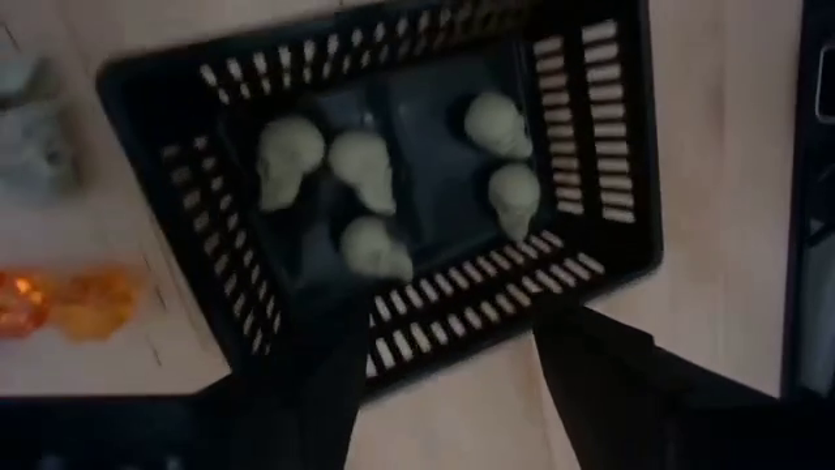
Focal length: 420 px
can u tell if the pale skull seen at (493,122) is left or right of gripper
right
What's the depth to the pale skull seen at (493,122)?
~163 mm
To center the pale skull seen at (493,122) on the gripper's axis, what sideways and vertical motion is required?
right 18 mm, then up 42 mm
